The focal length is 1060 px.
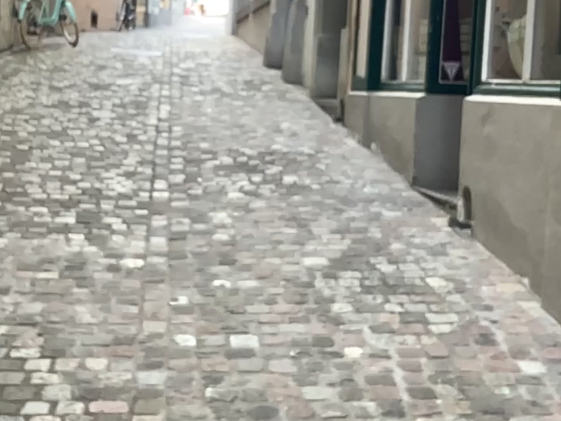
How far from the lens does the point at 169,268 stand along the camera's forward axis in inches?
174

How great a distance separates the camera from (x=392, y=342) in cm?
369

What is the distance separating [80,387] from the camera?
10.6 ft

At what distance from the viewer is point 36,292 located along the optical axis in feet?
13.3

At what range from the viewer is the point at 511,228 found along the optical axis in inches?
181

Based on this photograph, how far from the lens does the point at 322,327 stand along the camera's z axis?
381 centimetres

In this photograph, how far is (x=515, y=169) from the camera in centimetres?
452

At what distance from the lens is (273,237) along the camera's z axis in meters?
4.93

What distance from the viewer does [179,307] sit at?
3.95 meters
